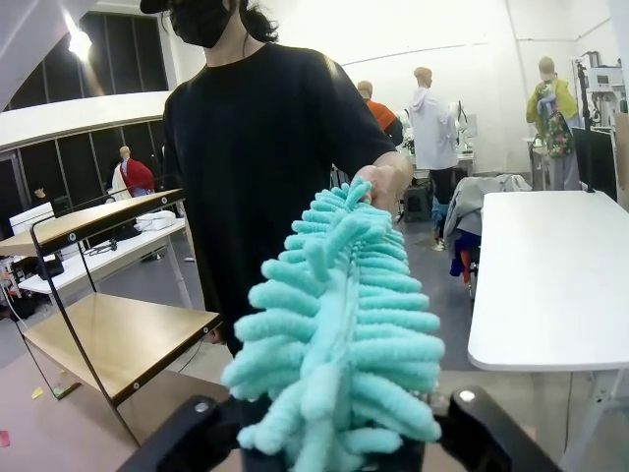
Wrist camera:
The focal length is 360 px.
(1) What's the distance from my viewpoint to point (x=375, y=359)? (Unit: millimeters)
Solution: 83 mm
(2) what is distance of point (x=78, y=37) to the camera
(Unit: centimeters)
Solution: 323.8 cm
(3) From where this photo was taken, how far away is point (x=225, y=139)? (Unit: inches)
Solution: 23.9 in
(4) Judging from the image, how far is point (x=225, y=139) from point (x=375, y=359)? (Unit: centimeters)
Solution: 59.5 cm
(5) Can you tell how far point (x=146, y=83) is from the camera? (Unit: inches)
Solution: 241.9 in
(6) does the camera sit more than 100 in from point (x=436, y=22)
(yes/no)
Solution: Yes
